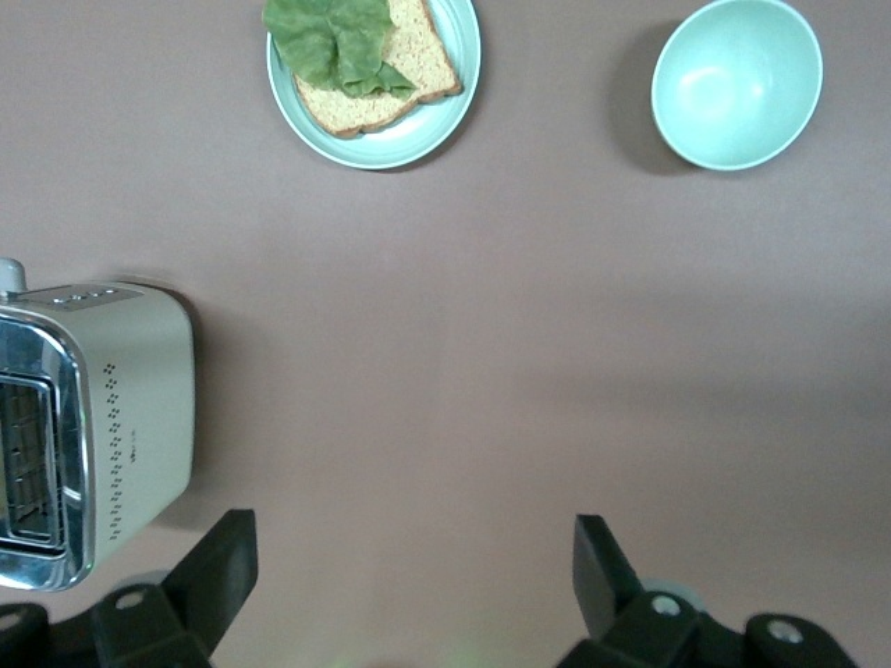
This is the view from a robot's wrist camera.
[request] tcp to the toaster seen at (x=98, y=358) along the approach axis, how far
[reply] 0.282 m
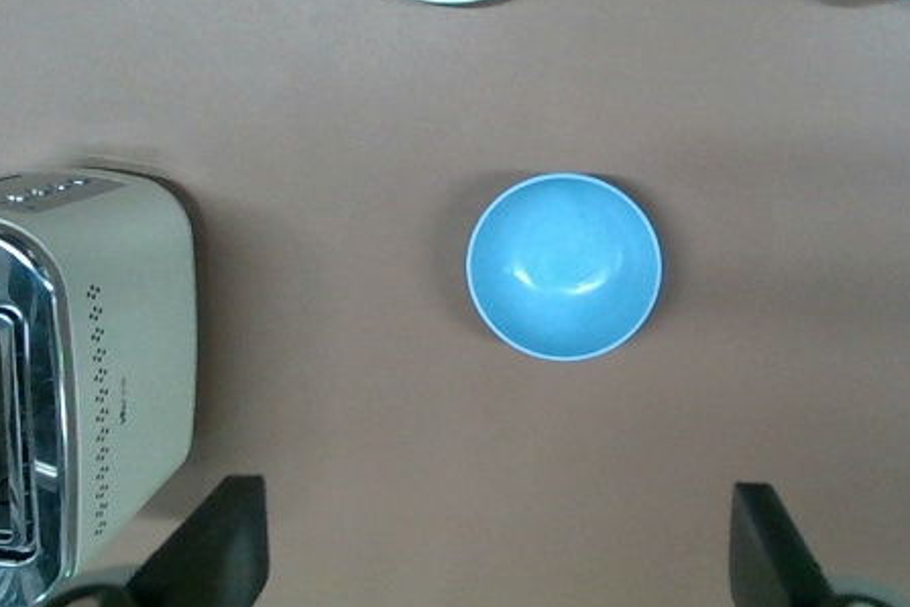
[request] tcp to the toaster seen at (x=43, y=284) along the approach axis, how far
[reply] 0.275 m
